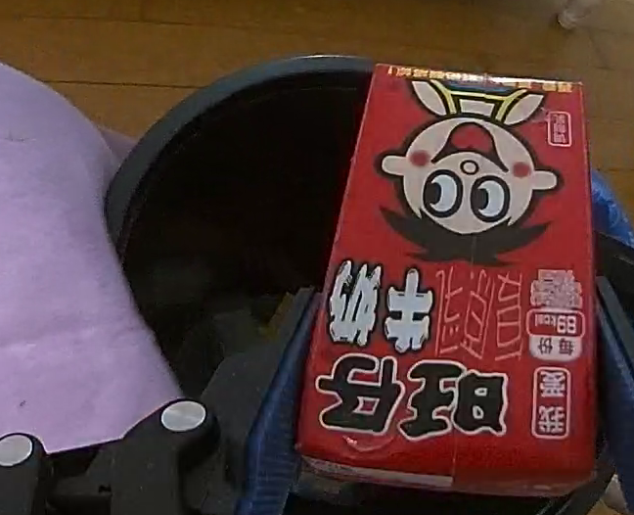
1. Does the spot at pixel (353, 444) lie beyond 45 millimetres of the camera?
Yes.
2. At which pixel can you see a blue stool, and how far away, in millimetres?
Not in frame.
